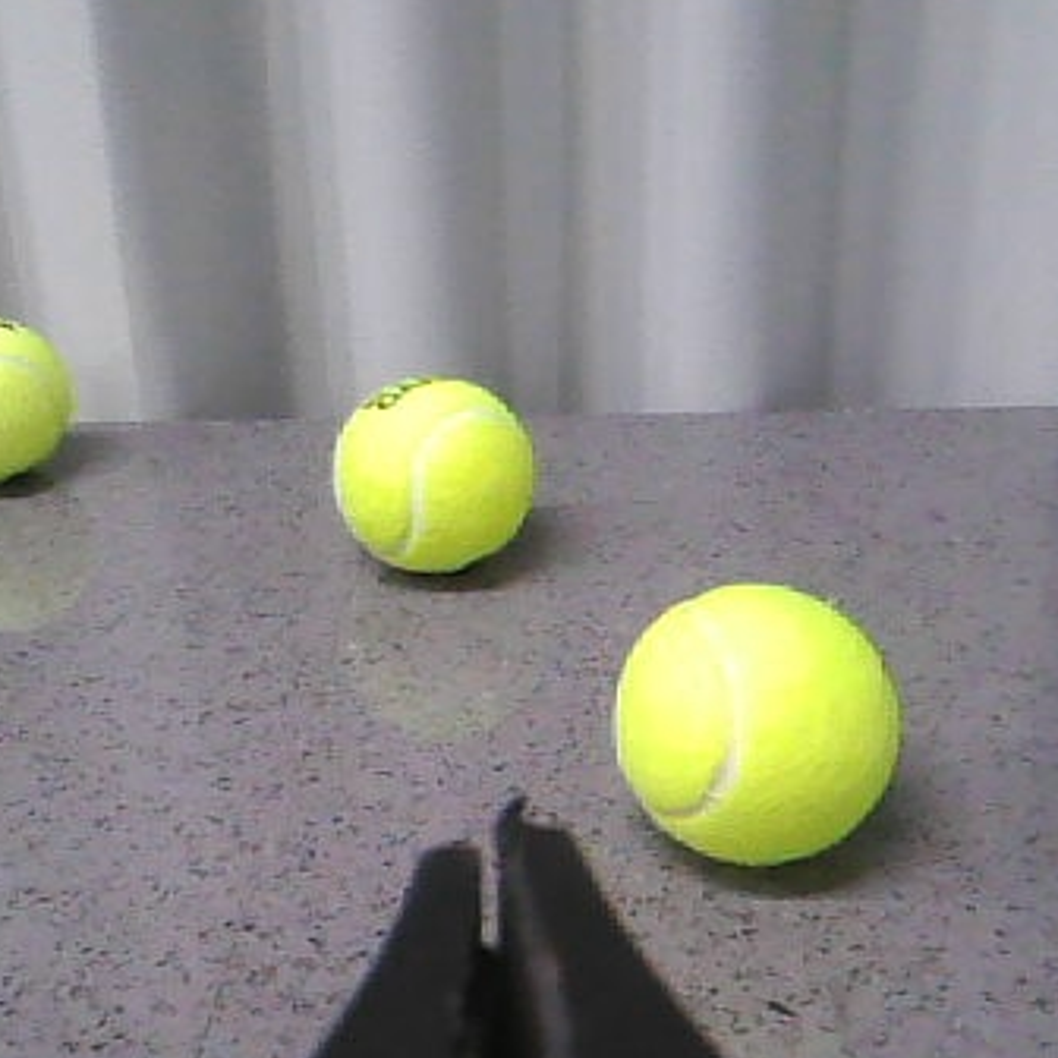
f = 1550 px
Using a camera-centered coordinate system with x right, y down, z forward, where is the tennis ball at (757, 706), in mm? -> 65, 41, 351
